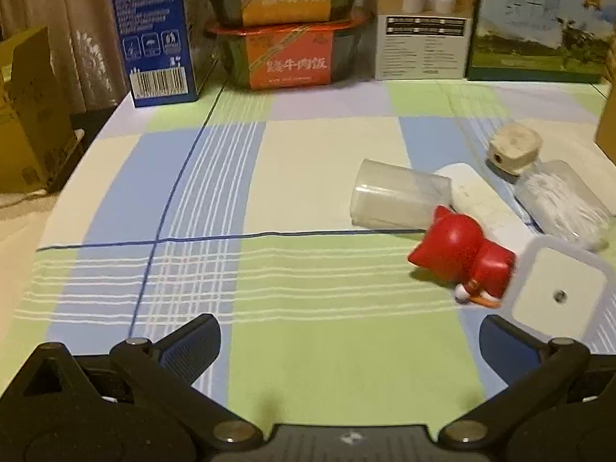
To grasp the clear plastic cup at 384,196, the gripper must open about 6 cm.
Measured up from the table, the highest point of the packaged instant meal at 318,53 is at 8 cm.
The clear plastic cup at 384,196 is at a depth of 29 cm.
